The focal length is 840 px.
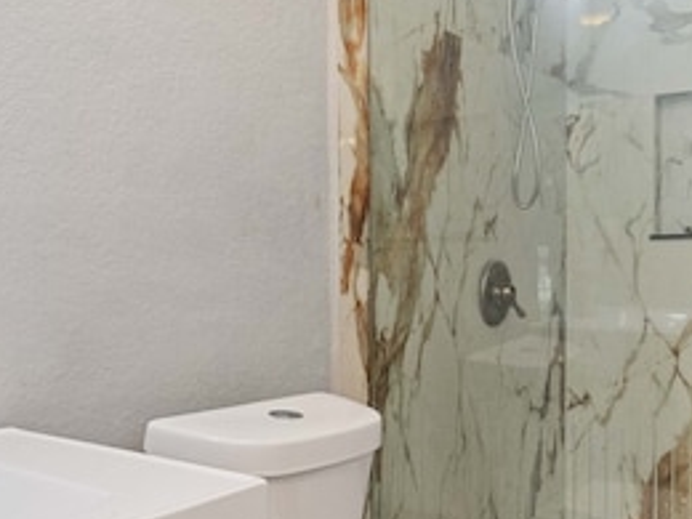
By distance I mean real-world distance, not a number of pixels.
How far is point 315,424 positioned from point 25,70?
2.25 ft

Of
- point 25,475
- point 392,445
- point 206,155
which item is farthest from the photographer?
point 392,445

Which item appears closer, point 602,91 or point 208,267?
point 208,267

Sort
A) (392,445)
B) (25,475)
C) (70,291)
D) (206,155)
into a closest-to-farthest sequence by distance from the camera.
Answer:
(25,475), (70,291), (206,155), (392,445)

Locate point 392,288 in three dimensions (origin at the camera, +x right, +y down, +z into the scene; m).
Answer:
(0.11, 0.07, 1.94)

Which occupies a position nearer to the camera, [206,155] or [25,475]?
[25,475]

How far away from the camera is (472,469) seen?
209 centimetres

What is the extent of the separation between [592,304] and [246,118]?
934 millimetres

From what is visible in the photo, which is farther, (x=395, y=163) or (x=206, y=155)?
(x=395, y=163)

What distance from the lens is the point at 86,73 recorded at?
4.21ft

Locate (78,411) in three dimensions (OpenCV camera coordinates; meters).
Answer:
(-0.41, 0.23, 1.27)

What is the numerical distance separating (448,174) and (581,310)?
1.49 ft

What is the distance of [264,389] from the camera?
161 cm

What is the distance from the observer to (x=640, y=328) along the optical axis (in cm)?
185

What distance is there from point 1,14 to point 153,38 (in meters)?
0.27

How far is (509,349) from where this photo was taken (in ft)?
6.82

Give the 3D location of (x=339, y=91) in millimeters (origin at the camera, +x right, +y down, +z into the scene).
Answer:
(-14, -358, 1819)

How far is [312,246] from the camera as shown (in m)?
1.75

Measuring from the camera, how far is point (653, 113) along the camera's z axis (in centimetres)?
189

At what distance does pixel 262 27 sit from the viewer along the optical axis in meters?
1.62

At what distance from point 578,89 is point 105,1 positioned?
3.88ft

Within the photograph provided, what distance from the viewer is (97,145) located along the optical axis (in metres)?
1.30

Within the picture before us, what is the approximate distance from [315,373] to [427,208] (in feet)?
1.68
